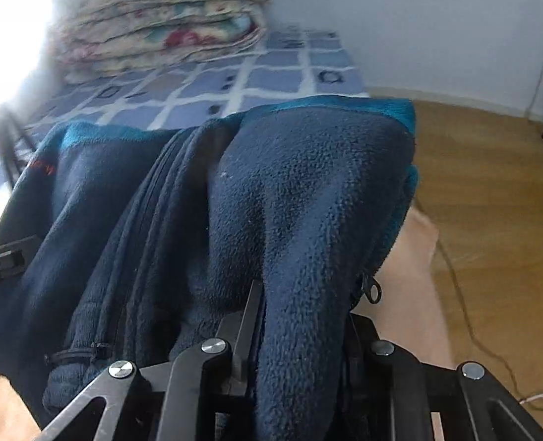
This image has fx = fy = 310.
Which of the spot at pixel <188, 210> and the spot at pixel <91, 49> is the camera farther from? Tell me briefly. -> The spot at pixel <91, 49> is further away.
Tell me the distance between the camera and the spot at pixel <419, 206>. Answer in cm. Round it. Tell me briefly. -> Close to 76 cm.
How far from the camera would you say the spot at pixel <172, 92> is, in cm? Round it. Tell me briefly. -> About 62 cm from the camera.
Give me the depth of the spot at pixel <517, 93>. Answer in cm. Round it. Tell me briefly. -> It's 110 cm away.
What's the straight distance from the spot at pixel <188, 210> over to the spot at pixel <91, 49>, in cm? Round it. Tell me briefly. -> About 93 cm.
